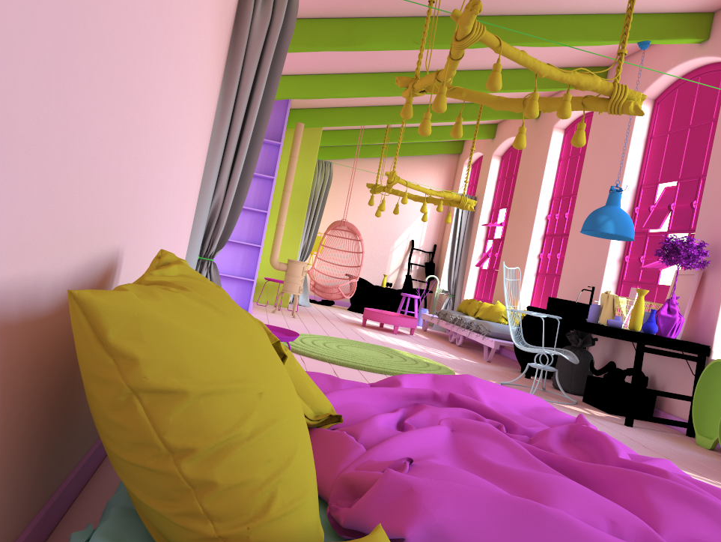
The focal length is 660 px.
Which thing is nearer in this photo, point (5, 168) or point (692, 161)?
point (5, 168)

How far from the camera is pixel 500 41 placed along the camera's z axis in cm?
419

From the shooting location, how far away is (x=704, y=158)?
269 inches

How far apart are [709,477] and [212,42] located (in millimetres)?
4007

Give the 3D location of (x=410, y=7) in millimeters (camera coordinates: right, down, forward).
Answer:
(454, -2386, 6038)

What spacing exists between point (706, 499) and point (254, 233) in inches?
306

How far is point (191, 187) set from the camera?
12.3ft

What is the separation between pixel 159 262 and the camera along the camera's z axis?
6.28 feet

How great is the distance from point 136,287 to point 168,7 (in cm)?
120

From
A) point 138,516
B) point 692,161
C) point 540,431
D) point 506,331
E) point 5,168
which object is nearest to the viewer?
point 5,168

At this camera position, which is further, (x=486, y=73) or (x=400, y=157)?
(x=400, y=157)

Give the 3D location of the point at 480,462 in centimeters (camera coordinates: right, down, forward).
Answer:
(36, 58, 202)

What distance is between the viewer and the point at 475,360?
865cm

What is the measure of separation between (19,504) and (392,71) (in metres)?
7.53

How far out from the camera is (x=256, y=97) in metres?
4.37

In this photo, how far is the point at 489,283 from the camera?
40.0ft

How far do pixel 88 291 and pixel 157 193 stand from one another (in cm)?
155

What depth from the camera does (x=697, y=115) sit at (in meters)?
7.09

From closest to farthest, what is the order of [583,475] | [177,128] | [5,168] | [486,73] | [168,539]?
[5,168] → [168,539] → [583,475] → [177,128] → [486,73]

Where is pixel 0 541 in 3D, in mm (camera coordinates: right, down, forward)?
(-775, 582, 1417)

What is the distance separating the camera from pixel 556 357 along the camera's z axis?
7875mm

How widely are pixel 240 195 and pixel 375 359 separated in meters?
2.61

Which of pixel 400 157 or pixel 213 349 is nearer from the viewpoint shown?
pixel 213 349
